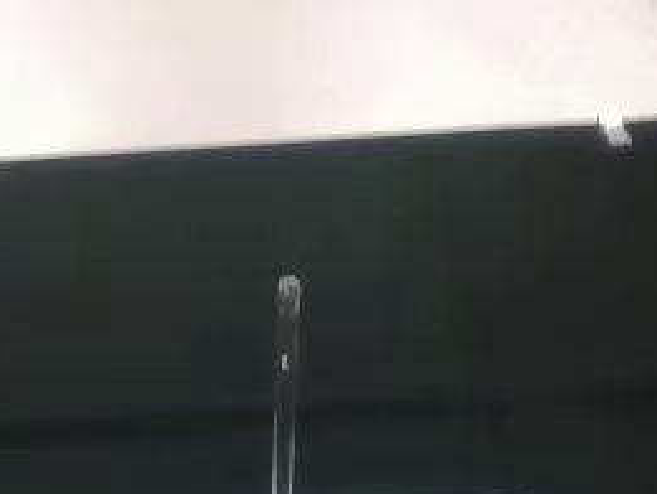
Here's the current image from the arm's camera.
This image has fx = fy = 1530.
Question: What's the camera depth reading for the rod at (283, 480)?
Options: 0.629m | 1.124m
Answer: 0.629m

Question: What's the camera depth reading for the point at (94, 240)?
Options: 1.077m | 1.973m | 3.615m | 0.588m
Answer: 1.077m

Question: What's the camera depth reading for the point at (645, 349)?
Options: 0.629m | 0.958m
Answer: 0.958m

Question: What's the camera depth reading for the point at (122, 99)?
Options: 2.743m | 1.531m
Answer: 2.743m

